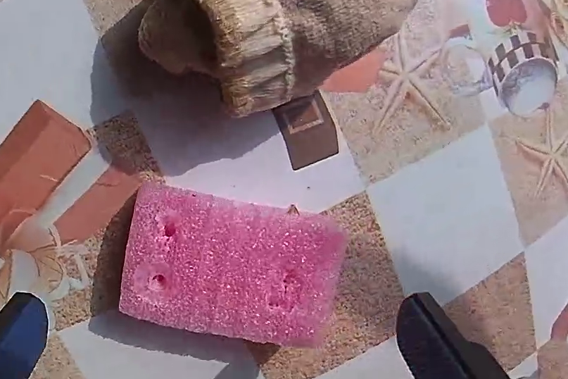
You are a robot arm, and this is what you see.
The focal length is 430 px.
Using top-left origin pixel coordinates, which of the beige sock at 267,13 or the pink sponge has the maximum vertical coordinate?
the pink sponge

Scanning this photo from bottom to top, which of the beige sock at 267,13 or the pink sponge do you reach last?
the beige sock

